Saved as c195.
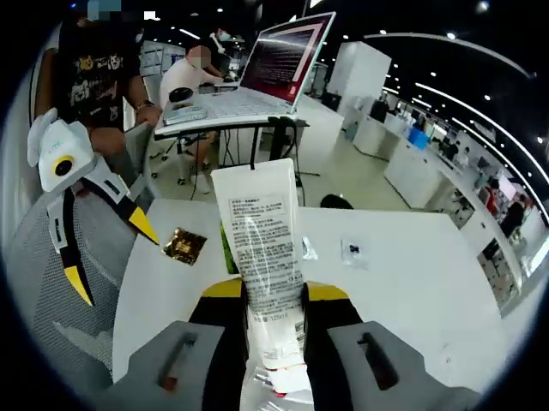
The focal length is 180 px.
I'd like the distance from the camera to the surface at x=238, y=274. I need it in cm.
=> 26 cm
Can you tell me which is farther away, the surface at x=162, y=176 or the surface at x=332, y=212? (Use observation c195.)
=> the surface at x=162, y=176
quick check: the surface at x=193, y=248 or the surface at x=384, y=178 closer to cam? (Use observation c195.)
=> the surface at x=193, y=248
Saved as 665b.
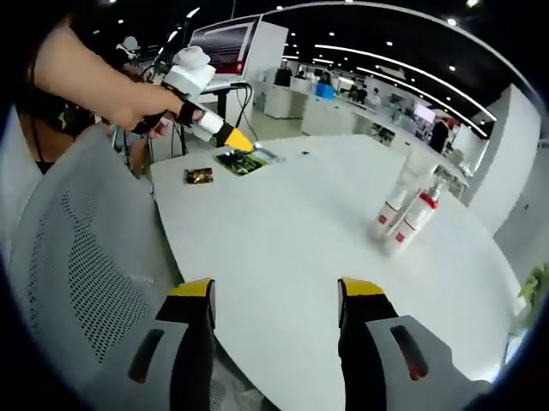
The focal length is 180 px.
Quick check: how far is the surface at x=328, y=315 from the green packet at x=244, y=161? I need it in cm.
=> 38 cm
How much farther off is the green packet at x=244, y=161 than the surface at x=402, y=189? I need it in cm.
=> 19 cm
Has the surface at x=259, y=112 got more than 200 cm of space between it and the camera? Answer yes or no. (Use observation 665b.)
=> yes
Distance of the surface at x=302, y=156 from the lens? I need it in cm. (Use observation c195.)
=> 190 cm
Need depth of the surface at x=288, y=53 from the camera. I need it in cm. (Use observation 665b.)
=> 417 cm
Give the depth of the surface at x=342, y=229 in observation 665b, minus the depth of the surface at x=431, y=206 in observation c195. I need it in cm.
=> -181 cm
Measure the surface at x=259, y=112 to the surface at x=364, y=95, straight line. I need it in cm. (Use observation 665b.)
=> 348 cm
